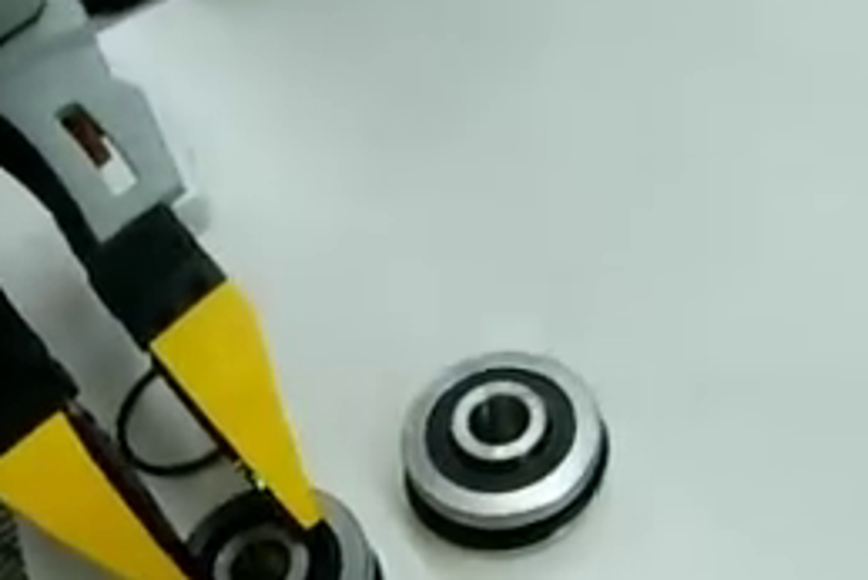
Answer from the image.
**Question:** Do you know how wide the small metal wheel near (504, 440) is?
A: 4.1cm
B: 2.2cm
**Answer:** A

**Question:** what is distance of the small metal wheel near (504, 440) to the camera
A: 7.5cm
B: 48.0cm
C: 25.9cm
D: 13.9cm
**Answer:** D

